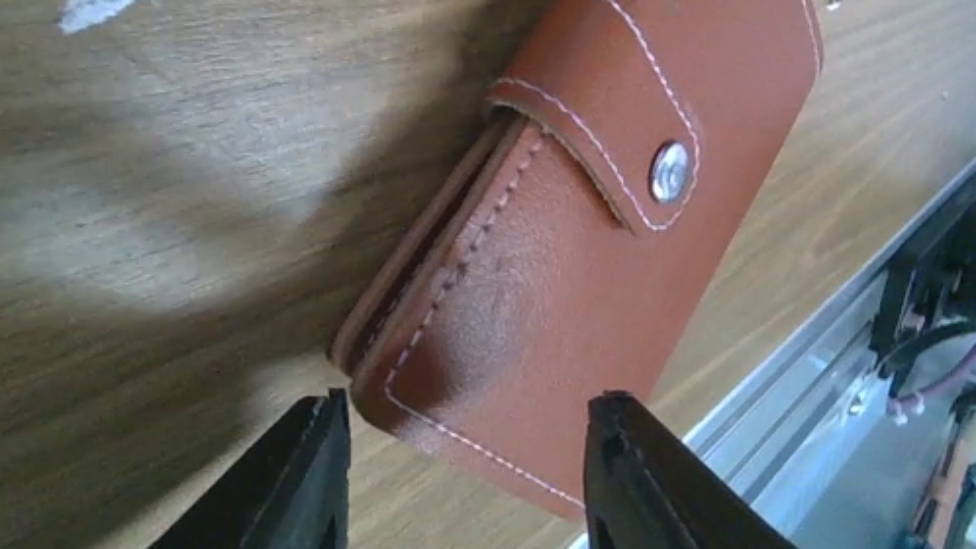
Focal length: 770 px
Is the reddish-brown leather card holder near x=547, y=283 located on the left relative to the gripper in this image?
No

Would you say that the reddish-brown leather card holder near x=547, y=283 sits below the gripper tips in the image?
No

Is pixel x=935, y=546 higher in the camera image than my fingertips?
No

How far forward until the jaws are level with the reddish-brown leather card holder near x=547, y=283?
0.022 metres

